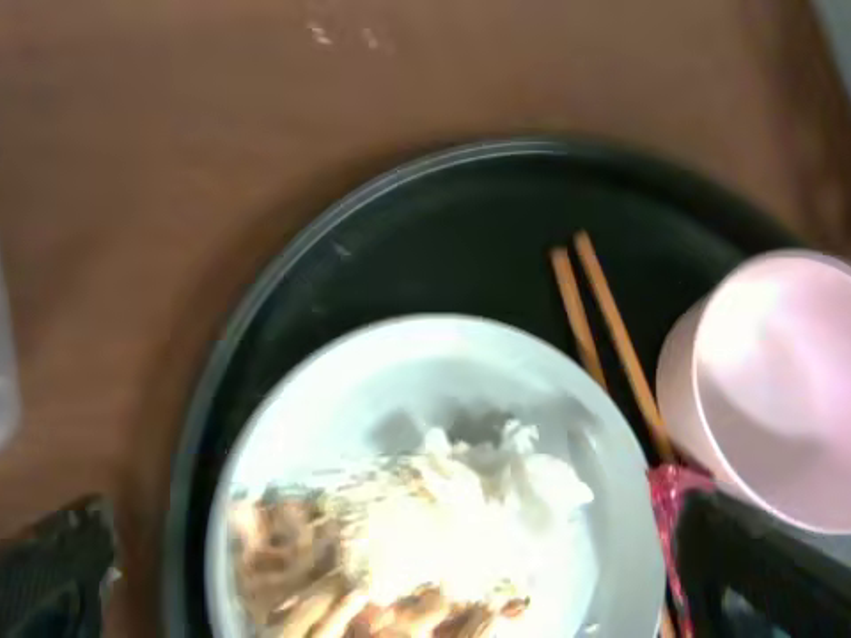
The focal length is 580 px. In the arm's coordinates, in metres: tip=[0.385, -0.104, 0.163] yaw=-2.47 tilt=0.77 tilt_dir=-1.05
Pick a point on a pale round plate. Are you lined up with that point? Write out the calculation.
Pale round plate: at (451, 371)
Where the gripper would land if it went straight down: (340, 506)
Gap right in the image ≈ 0.049 m
Gap up in the image ≈ 0.060 m
Image right, in the arm's axes = (cos(yaw), sin(yaw)) = (cos(-2.47), sin(-2.47)) = (-0.783, -0.622)
Image up, in the arm's axes = (-sin(yaw), cos(yaw)) = (0.622, -0.783)
Move = gap right * image right + gap up * image up = 0.049 * (-0.783, -0.622) + 0.060 * (0.622, -0.783) = (-0.001, -0.077) m
Goal = tip + move = (0.385, -0.104) + (-0.001, -0.077) = (0.384, -0.181) m
Length of the move = sqrt((-0.001)^2 + (-0.077)^2) = 0.077 m
Lined up (within 0.02 m)? 0.077 >= 0.02, so no
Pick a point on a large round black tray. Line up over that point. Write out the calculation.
Large round black tray: at (429, 245)
Where the gripper would land if it went straight down: (340, 506)
Gap right in the image ≈ 0.039 m
Gap up in the image ≈ 0.125 m
Image right, in the arm's axes = (cos(yaw), sin(yaw)) = (cos(-2.47), sin(-2.47)) = (-0.783, -0.622)
Image up, in the arm's axes = (-sin(yaw), cos(yaw)) = (0.622, -0.783)
Move = gap right * image right + gap up * image up = 0.039 * (-0.783, -0.622) + 0.125 * (0.622, -0.783) = (0.047, -0.122) m
Goal = tip + move = (0.385, -0.104) + (0.047, -0.122) = (0.432, -0.226) m
Length of the move = sqrt(0.047^2 + (-0.122)^2) = 0.131 m
Lined up before moving (within 0.02 m)? 0.131 >= 0.02, so no
